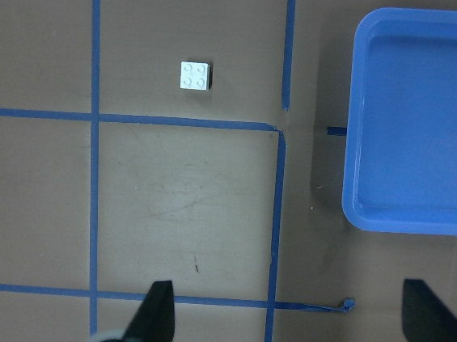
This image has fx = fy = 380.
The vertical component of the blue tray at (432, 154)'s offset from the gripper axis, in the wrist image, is 1.5 cm up.
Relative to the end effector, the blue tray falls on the right.
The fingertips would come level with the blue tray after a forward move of 32.7 cm.
